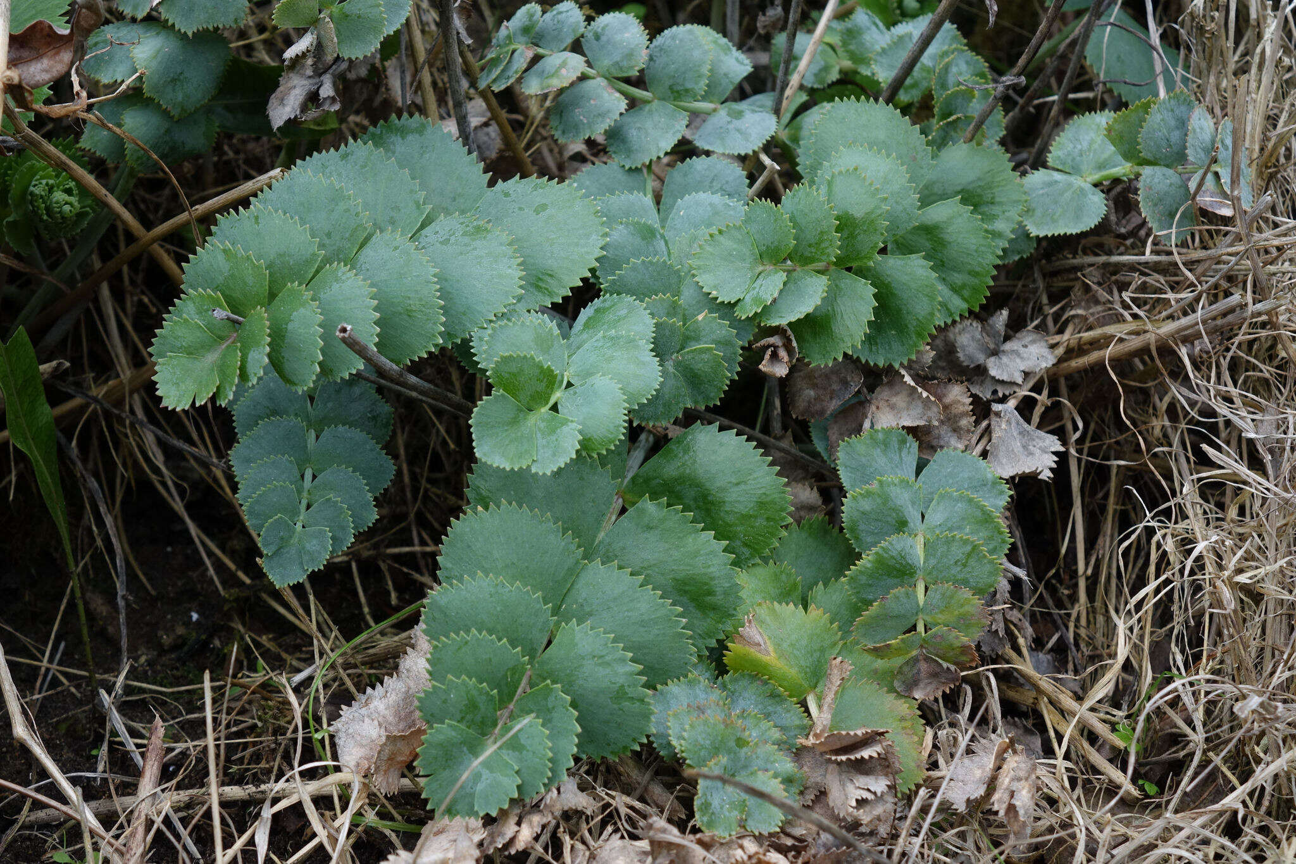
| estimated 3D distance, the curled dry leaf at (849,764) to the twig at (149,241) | 16.1 inches. |
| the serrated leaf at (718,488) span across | 1.7 inches. |
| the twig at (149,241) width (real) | 0.2 inches. |
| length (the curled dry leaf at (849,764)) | 2.7 inches. |
